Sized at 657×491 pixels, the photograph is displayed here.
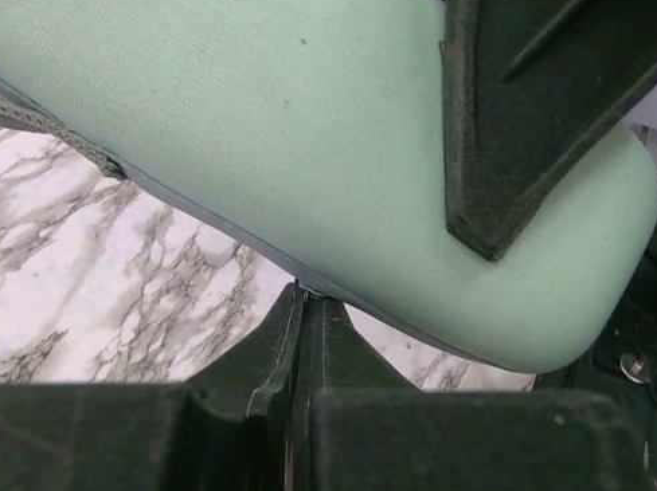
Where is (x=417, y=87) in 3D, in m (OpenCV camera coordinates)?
(0.019, -0.034, 0.113)

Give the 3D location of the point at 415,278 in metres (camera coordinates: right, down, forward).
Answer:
(0.019, 0.007, 0.114)

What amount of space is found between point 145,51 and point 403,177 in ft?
0.194

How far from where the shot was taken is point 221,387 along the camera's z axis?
0.079 metres

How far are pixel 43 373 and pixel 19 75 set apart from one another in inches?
15.70

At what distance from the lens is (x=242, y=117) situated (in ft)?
0.353

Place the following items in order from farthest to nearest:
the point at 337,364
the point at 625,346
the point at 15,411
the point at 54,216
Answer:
the point at 54,216 > the point at 625,346 > the point at 337,364 > the point at 15,411

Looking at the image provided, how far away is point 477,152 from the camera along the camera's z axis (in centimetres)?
10.7

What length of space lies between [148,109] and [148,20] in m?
0.018

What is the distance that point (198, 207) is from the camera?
0.121 meters

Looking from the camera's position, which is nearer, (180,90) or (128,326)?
(180,90)

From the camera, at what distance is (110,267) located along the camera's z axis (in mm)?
519

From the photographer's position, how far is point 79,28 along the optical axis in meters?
0.105

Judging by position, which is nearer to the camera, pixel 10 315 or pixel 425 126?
pixel 425 126

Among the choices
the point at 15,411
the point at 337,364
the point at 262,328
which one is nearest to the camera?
the point at 15,411

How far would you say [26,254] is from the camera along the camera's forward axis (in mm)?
529

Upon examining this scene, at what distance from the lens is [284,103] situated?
10.8cm

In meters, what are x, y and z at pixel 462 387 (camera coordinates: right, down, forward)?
(0.112, 0.118, 0.440)

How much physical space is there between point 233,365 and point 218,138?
4.7cm

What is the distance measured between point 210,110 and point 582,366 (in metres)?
0.446

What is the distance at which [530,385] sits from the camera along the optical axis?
0.443m

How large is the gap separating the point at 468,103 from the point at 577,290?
48mm

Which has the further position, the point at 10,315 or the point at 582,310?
the point at 10,315
